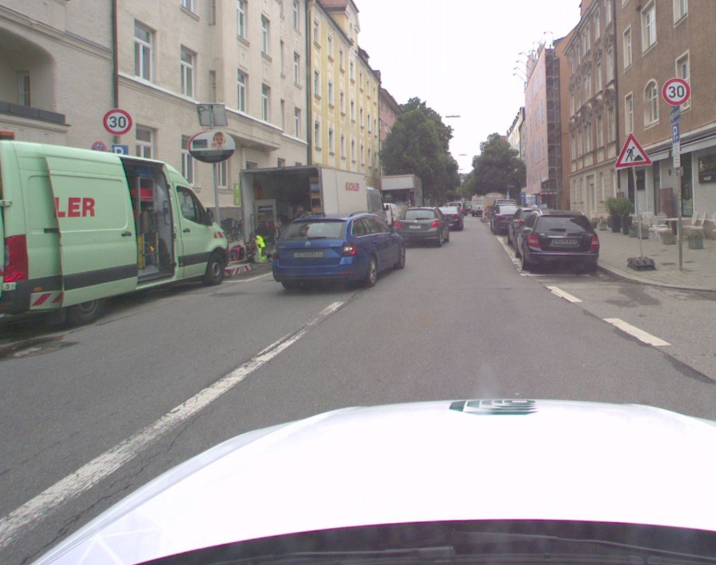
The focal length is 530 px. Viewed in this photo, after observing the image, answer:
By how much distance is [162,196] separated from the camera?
10895 millimetres

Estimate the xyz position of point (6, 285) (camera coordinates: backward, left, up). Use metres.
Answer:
(-7.76, 4.13, 0.06)

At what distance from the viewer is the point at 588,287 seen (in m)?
9.09

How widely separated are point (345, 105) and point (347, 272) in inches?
1587

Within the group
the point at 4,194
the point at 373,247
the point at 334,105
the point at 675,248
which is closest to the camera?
the point at 4,194

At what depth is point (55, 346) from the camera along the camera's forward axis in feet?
25.0

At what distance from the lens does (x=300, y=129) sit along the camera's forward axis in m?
35.7

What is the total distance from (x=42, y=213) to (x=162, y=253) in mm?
2973

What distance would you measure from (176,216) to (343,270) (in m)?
3.61

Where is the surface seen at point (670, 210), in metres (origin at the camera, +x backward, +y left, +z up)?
(-18.53, -12.27, 2.62)

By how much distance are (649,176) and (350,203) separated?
44.2 feet

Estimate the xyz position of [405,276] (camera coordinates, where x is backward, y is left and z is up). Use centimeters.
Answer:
(-1168, -109, 14)

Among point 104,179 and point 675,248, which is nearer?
point 104,179

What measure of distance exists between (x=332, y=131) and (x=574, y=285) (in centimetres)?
3632

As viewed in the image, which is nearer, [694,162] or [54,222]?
[54,222]

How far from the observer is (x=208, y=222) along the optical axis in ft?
39.7

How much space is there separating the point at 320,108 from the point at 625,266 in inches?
1274

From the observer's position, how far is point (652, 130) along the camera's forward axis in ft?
66.3

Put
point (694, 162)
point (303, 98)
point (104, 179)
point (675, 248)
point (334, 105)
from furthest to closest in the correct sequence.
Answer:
1. point (334, 105)
2. point (303, 98)
3. point (694, 162)
4. point (675, 248)
5. point (104, 179)

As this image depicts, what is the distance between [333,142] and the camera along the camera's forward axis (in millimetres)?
43274

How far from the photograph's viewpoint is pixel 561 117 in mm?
42674

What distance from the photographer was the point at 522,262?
1228cm

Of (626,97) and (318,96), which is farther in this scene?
(318,96)
